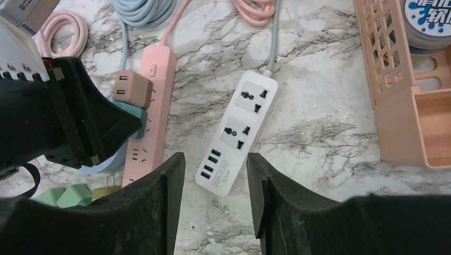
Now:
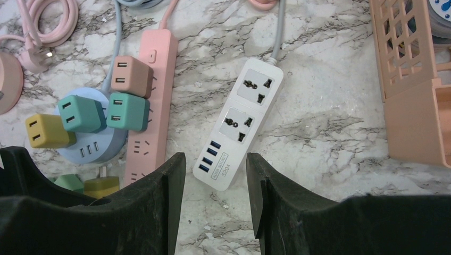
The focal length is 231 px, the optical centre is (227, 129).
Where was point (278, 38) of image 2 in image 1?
[273, 52]
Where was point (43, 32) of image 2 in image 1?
[55, 51]
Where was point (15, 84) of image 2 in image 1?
hidden
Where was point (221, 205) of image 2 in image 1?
[223, 211]
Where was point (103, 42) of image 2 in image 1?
[111, 59]
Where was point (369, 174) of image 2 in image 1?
[363, 178]
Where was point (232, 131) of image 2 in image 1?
[231, 139]
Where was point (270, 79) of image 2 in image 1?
[266, 90]
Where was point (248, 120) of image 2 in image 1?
[246, 129]
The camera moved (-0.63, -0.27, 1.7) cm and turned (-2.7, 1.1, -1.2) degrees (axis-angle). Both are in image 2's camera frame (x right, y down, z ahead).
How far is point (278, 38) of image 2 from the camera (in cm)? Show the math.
Match in image 1: (273, 52)
Lens distortion: small
Without the rotation = (273, 52) rotated by (2.7, -1.1, 1.2) degrees = (271, 41)
Disparity in x = 271 - 278 = -7 px, too small to triangulate
Estimated depth ≈ 28.9 cm
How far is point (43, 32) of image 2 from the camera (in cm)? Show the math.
Match in image 1: (55, 51)
Lens distortion: small
Without the rotation = (55, 51) rotated by (2.7, -1.1, 1.2) degrees = (47, 34)
Disparity in x = 47 - 43 = 4 px, too small to triangulate
Estimated depth ≈ 38.3 cm
